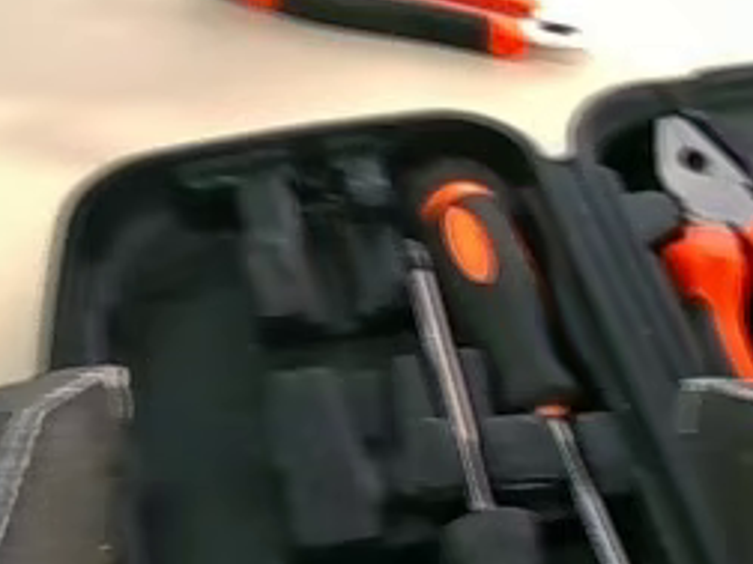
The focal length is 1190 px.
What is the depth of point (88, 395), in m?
0.098
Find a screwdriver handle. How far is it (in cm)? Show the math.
Position in the image: (485, 270)
Edges: (448, 307), (536, 276)
Size in pixels = √((536 − 448)² + (307 − 276)²) = 93 px
Real size ≈ 2.5 cm
Distance from the camera = focal length × real size / size in pixels = 1190 × 2.5 / 93 = 32.0 cm
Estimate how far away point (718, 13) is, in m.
0.448
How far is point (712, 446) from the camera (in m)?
0.102
